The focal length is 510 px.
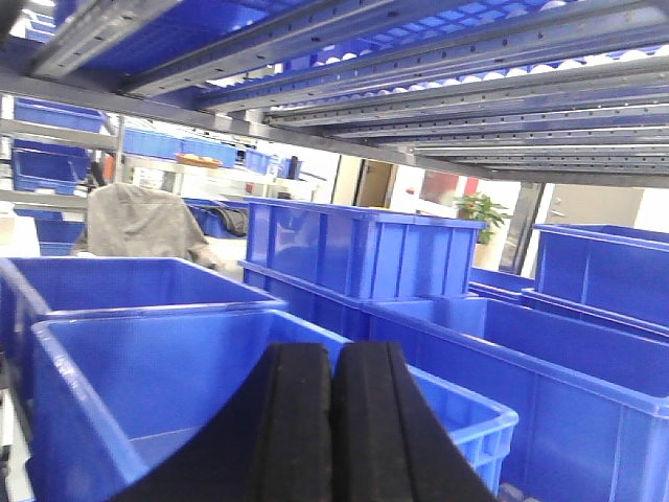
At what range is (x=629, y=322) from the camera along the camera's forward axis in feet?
3.15

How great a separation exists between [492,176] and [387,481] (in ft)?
5.28

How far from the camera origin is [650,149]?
93.6cm

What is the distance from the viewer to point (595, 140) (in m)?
0.92

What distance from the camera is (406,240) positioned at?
94.6cm

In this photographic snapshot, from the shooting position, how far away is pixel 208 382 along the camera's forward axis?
26.59 inches

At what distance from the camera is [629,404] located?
1.718ft

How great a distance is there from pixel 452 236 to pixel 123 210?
4.666 ft

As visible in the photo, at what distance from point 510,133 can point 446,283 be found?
1.036 feet

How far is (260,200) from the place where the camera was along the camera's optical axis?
1179mm

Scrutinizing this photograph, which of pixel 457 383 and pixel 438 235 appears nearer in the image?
pixel 457 383

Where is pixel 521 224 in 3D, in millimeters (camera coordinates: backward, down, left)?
(-1527, -10, -587)

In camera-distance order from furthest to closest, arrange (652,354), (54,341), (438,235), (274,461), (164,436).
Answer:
(438,235), (652,354), (164,436), (54,341), (274,461)

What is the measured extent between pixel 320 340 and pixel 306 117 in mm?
551

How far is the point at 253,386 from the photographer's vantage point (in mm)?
99

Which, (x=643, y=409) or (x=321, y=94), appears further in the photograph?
(x=321, y=94)

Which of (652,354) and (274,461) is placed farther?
(652,354)

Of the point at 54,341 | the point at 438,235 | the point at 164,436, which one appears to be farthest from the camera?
the point at 438,235

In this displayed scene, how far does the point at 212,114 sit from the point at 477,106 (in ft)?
1.75

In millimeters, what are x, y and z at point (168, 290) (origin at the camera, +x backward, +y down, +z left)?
(-1079, 130, 317)

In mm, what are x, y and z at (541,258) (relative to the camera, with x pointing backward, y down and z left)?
(-1118, 67, -474)

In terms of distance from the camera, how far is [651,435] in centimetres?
51.6

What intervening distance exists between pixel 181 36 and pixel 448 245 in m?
0.62
